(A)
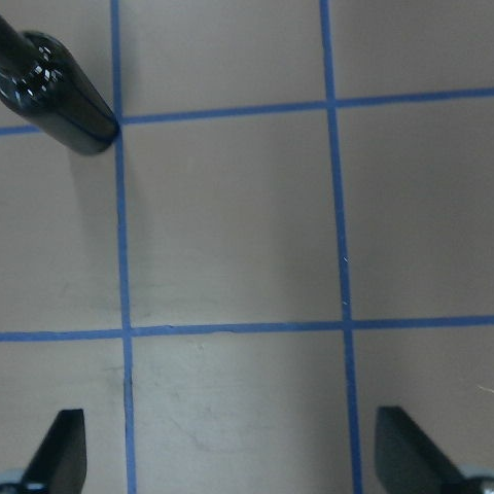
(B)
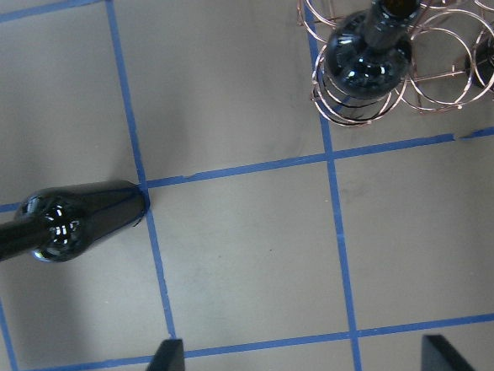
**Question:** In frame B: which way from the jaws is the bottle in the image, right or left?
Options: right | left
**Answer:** left

